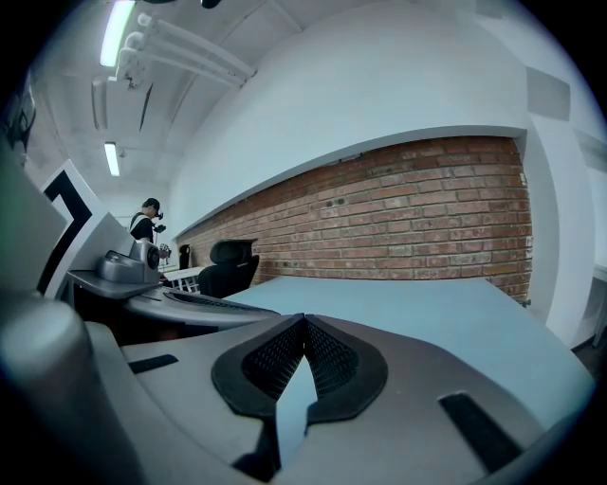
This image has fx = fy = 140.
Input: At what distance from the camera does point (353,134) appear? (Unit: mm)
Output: 551 mm
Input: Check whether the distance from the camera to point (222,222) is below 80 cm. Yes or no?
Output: No
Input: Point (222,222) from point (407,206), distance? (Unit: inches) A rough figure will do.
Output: 67 in
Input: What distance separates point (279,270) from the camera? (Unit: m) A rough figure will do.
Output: 1.06 m
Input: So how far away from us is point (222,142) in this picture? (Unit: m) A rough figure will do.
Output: 1.18 m
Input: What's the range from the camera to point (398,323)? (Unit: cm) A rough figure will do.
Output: 33 cm
